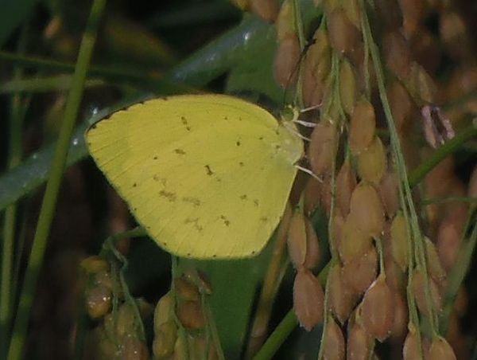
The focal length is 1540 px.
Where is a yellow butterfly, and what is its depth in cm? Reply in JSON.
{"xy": [200, 171], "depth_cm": 17.9}
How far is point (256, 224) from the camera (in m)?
0.172
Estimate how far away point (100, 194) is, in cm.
22.5
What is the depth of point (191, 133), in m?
0.180
